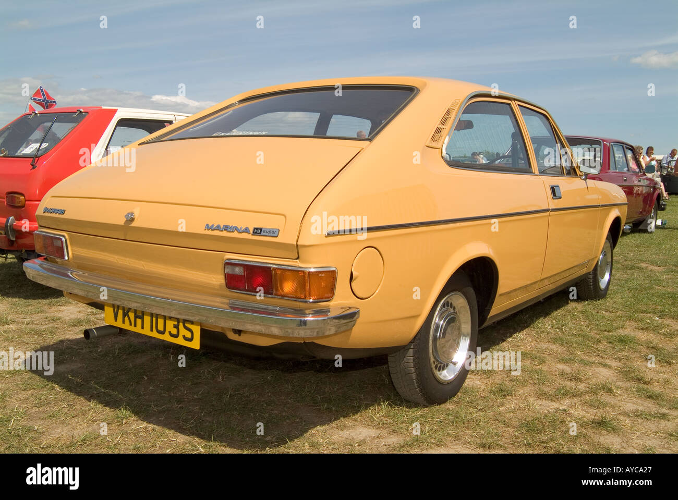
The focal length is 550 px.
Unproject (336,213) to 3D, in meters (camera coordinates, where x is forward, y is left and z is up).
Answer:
(2.10, 0.01, 0.14)

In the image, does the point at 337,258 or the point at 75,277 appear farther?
the point at 75,277

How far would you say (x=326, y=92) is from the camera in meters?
3.22

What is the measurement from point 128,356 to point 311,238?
2207mm

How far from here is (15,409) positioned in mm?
2893

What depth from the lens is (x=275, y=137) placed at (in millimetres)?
2756

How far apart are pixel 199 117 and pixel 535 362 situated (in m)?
2.72

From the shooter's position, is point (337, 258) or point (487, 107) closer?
point (337, 258)

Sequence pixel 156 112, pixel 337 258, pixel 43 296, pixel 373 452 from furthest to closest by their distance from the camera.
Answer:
pixel 156 112 → pixel 43 296 → pixel 373 452 → pixel 337 258

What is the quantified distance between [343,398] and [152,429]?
101 cm

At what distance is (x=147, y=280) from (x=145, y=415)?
0.80 m

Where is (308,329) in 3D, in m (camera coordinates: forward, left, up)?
(2.05, 0.11, -0.30)

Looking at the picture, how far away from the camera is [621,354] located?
385cm

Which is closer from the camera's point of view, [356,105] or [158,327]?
[158,327]

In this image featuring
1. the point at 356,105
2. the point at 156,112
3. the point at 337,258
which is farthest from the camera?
the point at 156,112

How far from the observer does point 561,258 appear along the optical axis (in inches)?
155

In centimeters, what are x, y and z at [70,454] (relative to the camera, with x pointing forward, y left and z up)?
(245, 119, -91)

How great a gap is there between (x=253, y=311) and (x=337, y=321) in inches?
12.8

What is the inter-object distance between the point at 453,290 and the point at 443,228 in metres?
0.41

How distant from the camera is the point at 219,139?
289 cm

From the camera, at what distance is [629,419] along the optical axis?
2881 millimetres

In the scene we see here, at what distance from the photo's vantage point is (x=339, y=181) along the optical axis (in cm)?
218

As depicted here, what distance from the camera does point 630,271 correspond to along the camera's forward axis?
6.53 m
